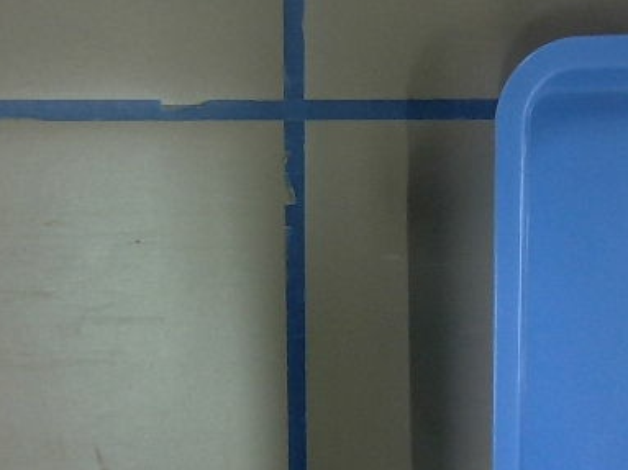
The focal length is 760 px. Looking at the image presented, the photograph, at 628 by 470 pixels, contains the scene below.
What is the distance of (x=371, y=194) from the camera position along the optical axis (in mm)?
379

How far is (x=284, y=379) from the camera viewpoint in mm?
396

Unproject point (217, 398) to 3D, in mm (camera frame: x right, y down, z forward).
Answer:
(-51, 86, 396)

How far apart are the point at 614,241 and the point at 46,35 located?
29.6 cm

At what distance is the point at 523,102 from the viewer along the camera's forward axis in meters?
0.343

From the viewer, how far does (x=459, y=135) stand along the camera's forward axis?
0.376 m

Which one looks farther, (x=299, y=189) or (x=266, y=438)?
(x=266, y=438)

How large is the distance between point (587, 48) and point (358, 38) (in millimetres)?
104

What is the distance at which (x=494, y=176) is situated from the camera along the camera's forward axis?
1.150 feet

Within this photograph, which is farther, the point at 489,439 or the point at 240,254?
the point at 489,439

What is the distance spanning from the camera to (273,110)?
369mm

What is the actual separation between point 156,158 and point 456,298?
16.7 cm

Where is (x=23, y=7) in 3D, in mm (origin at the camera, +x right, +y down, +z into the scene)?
(-135, -106, 354)

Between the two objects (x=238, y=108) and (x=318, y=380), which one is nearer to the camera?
(x=238, y=108)

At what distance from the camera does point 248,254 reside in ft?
1.254

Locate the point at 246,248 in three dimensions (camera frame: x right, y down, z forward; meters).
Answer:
(-0.034, 0.007, 0.382)

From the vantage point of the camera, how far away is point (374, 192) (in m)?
0.379

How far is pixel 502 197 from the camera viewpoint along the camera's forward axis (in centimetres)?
35.2

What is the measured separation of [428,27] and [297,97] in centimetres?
7.1

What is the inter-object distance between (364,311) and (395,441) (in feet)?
0.245

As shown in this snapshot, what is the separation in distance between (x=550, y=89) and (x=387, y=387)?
17.1 centimetres
